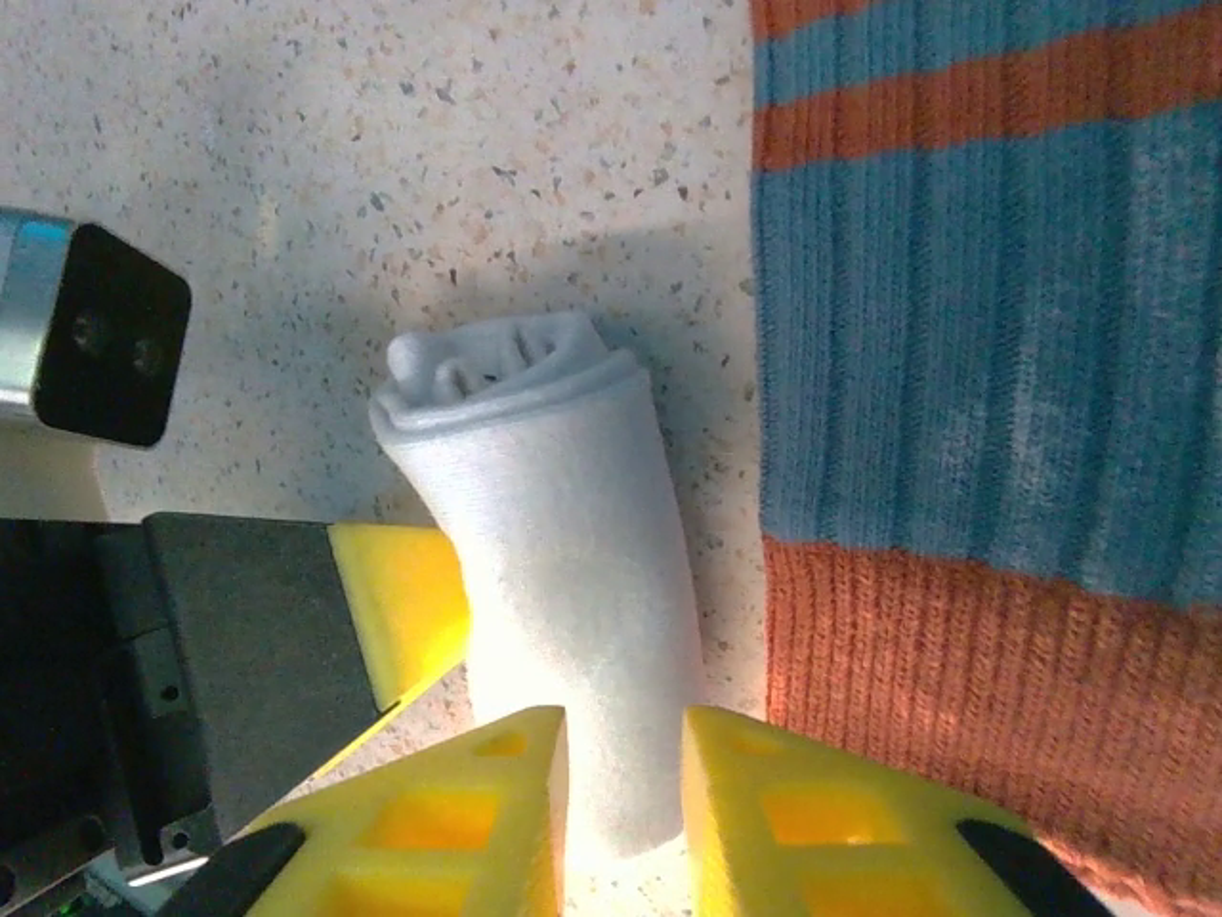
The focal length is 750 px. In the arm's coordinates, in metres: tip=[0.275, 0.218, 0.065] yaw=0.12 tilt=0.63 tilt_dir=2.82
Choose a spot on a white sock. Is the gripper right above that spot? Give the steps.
White sock: at (516, 421)
Where the gripper would land: (765, 622)
Error right in the image ≈ -0.033 m
Error up in the image ≈ 0.036 m
Image right, in the arm's axes = (cos(yaw), sin(yaw)) = (cos(0.12), sin(0.12)) = (0.993, 0.120)
Image up, in the arm's axes = (-sin(yaw), cos(yaw)) = (-0.120, 0.993)
Move = error right × image right + error up × image up = -0.033 × (0.993, 0.120) + 0.036 × (-0.120, 0.993) = (-0.037, 0.032) m
Goal = tip + move = (0.275, 0.218) + (-0.037, 0.032) = (0.238, 0.250) m
Length of the move = √((-0.037)² + 0.032²) = 0.049 m
Lined up (within 0.02 m)? 0.049 ≥ 0.02, so no
